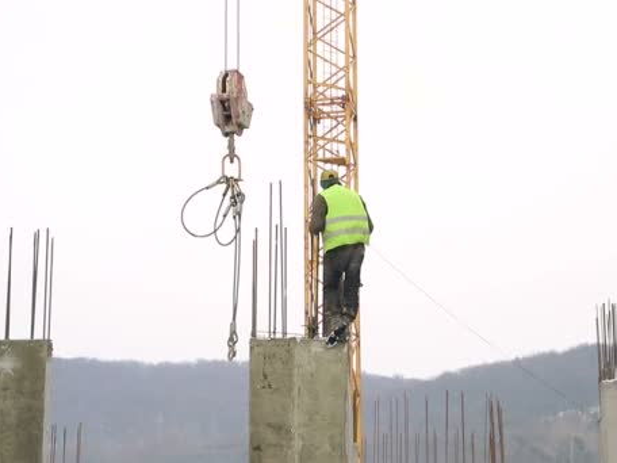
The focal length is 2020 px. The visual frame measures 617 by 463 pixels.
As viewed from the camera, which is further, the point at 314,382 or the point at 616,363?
the point at 616,363

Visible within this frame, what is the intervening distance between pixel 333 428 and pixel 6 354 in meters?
2.45

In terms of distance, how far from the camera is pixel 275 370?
14147 mm

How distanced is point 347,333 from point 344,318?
0.32 metres

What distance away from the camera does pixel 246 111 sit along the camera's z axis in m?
19.2

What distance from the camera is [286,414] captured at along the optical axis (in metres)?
14.0

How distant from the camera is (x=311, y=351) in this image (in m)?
14.3

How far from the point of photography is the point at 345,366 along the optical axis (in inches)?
571

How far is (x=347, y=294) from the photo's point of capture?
51.4ft

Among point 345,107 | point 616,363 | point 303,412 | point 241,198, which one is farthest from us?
point 345,107

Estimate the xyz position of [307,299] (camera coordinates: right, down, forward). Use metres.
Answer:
(-0.02, 1.59, 46.97)

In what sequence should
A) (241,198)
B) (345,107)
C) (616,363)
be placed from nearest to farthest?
(241,198), (616,363), (345,107)

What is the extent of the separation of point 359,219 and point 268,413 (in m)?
2.02

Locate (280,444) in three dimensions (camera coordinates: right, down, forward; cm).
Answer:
(-19, 147, 1398)

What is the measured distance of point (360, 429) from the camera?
45821mm

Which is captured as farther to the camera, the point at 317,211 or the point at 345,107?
the point at 345,107

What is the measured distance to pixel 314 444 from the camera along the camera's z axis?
14087mm

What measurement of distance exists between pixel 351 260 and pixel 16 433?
9.60ft

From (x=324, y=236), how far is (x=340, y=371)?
5.29 ft

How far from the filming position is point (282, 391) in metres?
14.1

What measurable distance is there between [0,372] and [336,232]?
9.09ft

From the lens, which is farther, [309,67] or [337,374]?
[309,67]

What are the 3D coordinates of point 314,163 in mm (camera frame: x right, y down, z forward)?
(144, -1621, 47908)
